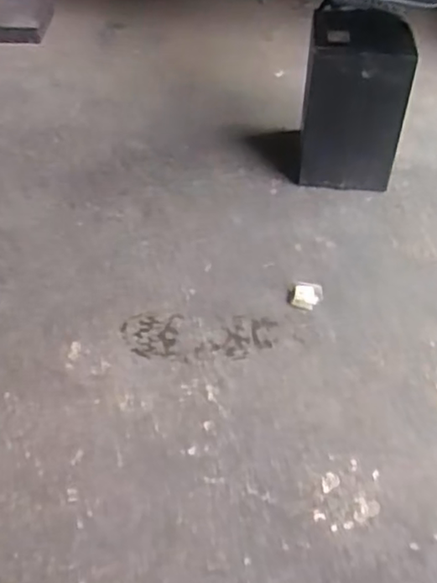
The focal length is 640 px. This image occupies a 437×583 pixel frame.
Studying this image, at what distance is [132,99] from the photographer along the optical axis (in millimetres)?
1311

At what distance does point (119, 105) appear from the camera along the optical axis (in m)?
1.301

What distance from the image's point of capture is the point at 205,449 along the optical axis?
0.787 meters

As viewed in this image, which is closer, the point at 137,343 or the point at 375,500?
the point at 375,500

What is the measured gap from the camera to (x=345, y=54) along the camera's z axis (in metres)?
0.897

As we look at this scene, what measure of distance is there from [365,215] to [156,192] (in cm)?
36.1

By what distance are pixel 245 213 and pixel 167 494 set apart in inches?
19.08

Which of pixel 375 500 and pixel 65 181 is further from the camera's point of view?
pixel 65 181

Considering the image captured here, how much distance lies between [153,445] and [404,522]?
0.989 ft

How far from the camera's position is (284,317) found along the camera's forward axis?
0.921 meters

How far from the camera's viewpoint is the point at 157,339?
0.894m

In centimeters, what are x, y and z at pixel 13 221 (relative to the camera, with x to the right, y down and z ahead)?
(-33.2, -11.4, 103.4)

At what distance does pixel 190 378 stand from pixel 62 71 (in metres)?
0.814

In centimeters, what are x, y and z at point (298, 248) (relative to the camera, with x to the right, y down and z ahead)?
(12.7, -6.9, 100.5)

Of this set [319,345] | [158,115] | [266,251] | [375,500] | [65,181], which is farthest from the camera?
[158,115]

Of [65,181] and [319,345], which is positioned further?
[65,181]

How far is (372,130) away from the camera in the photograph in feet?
3.264

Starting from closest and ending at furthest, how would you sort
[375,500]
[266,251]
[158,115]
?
[375,500] → [266,251] → [158,115]

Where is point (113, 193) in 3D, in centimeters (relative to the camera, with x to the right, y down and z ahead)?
(-18.0, -16.9, 109.2)

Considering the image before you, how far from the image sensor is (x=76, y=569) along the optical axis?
70.1cm

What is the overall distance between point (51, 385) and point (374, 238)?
0.541 metres

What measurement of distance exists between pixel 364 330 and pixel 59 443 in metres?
0.429

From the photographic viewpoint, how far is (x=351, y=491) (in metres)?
0.753
